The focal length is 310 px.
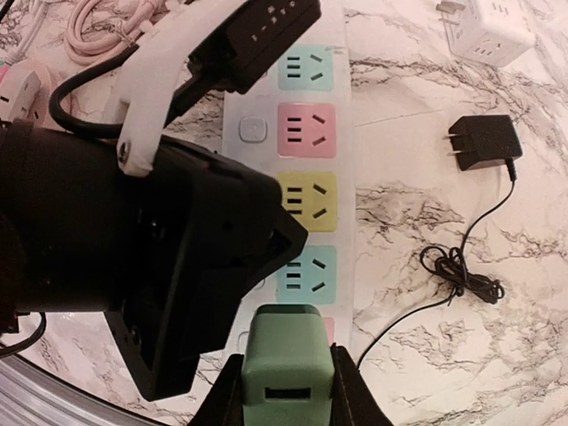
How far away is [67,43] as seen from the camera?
20.3cm

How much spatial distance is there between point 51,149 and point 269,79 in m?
0.140

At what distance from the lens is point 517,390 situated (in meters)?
0.193

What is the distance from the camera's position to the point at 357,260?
200mm

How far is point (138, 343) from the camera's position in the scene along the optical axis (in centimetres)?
7.4

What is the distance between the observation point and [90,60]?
206mm

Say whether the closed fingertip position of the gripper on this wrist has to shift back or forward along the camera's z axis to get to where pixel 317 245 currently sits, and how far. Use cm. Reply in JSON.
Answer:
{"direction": "forward", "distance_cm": 7.7}

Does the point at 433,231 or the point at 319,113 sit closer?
the point at 319,113

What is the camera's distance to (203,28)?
74mm

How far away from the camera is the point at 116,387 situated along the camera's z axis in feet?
0.641

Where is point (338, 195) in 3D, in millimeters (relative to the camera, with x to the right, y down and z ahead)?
(35, -9, 172)

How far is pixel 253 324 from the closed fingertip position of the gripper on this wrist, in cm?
1.7

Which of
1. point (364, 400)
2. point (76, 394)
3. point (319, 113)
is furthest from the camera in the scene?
point (76, 394)

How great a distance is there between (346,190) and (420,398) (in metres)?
0.179

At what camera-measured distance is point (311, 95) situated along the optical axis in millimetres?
174

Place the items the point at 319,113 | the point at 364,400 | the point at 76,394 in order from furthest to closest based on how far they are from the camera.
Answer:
the point at 76,394 > the point at 319,113 > the point at 364,400

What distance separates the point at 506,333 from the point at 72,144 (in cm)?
30.7

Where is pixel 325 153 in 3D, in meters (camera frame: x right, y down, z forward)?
(0.028, -0.033, 0.173)

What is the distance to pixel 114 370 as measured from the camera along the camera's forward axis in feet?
0.644

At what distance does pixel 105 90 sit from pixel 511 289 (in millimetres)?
372

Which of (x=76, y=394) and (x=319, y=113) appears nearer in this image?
(x=319, y=113)

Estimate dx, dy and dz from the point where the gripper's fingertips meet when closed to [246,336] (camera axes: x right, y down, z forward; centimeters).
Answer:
(-1.9, 2.1, 7.4)

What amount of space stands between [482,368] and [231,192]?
26.5 centimetres

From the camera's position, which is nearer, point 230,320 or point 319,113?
point 230,320

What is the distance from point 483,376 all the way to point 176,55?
301mm

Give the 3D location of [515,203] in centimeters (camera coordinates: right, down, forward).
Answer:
(19.8, -0.6, 20.1)

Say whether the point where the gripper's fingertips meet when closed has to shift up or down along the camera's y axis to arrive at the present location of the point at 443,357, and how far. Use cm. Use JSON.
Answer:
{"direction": "down", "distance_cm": 6.2}
